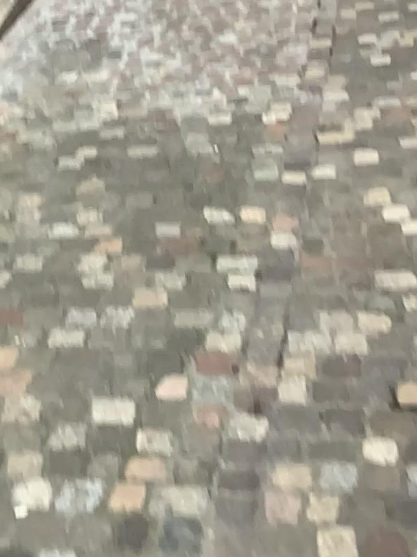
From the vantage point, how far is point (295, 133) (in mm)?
3761

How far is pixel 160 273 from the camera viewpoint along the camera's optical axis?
9.66 feet

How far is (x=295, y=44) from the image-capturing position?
4.65m

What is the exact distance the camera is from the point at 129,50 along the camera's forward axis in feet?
15.5

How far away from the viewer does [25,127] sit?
399 centimetres

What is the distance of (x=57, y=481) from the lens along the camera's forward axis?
222 centimetres

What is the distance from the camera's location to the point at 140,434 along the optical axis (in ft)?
7.70

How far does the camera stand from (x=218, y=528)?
2.09 m

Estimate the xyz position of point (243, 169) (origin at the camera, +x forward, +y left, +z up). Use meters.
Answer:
(3.52, -0.11, 0.35)

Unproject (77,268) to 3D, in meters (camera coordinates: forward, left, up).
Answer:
(2.99, 0.36, 0.03)

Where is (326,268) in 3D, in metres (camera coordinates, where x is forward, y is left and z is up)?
(2.93, -0.31, 0.03)

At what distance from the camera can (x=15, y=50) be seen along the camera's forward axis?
4.87m
